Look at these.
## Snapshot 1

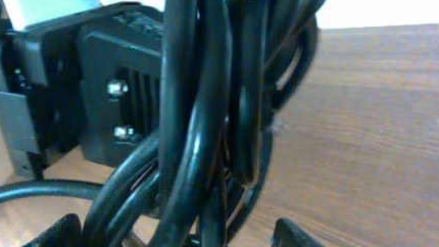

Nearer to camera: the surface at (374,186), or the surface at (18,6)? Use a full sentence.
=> Of the two, the surface at (374,186) and the surface at (18,6), the one nearest the camera is the surface at (18,6).
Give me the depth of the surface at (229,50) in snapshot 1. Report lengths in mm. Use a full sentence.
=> The distance between the lens and the surface at (229,50) in snapshot 1 is 68 millimeters.
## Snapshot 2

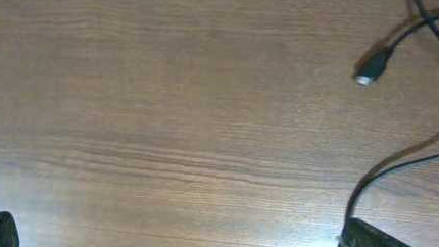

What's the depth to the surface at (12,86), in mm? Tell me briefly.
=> The surface at (12,86) is at a depth of 390 millimeters.
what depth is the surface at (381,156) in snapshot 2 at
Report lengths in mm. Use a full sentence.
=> The scene depth at the surface at (381,156) in snapshot 2 is 406 millimeters.
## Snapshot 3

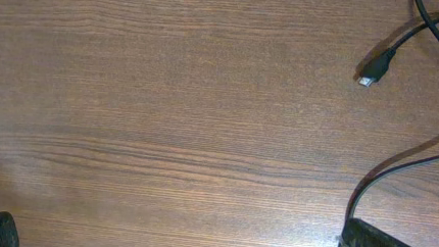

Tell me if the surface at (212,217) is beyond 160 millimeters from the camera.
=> Yep.
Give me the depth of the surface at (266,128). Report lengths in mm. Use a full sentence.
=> The range from the camera to the surface at (266,128) is 403 millimeters.
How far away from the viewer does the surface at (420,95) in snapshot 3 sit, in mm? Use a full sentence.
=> The distance between the lens and the surface at (420,95) in snapshot 3 is 413 millimeters.
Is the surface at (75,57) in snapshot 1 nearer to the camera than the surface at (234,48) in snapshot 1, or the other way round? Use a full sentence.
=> When the surface at (234,48) in snapshot 1 and the surface at (75,57) in snapshot 1 are compared by distance to the camera, the closer is the surface at (234,48) in snapshot 1.
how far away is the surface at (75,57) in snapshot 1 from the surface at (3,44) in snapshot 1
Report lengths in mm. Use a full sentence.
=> Between the surface at (3,44) in snapshot 1 and the surface at (75,57) in snapshot 1, the distance is 27 millimeters.
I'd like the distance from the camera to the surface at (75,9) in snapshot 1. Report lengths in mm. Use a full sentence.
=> The z-distance from the camera to the surface at (75,9) in snapshot 1 is 154 millimeters.
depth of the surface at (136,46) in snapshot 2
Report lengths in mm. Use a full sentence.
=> The distance between the camera and the surface at (136,46) in snapshot 2 comes out to 397 millimeters.
